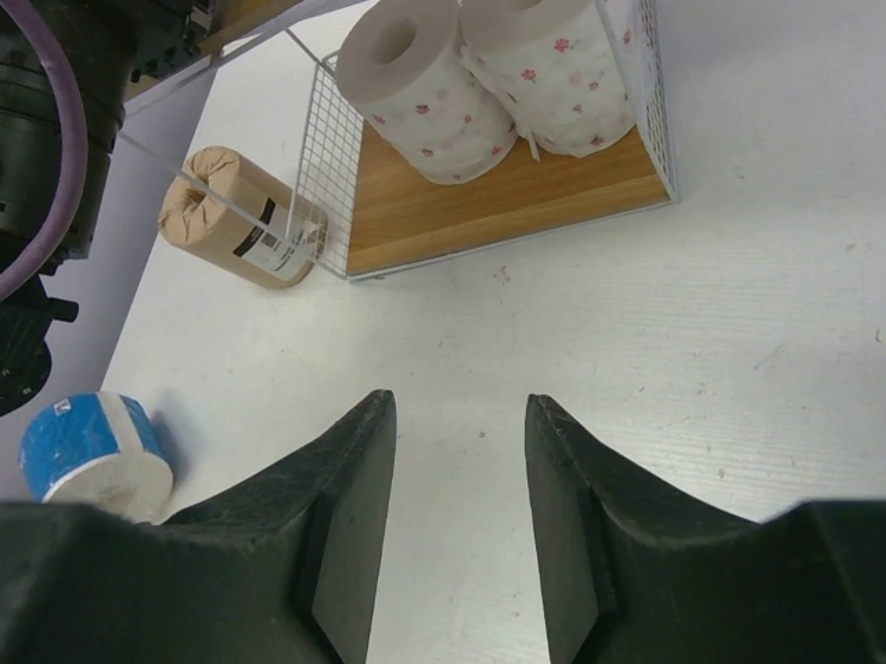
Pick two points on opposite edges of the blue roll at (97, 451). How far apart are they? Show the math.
True span ≈ 13.6 cm
Edges: (23, 435), (172, 468)
Span in pixels = sqrt((172 - 23)^2 + (468 - 435)^2) = 153 px
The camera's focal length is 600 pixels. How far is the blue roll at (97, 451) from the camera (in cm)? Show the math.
Depth = focal length * true span / span in pixels = 600 * 13.6 / 153 = 53.3 cm
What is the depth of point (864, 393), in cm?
33.2
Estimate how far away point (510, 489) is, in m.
0.419
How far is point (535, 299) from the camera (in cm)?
45.9
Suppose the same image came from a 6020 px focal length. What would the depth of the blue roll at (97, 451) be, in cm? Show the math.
Depth = focal length * true span / span in pixels = 6020 * 13.6 / 153 = 535.1 cm
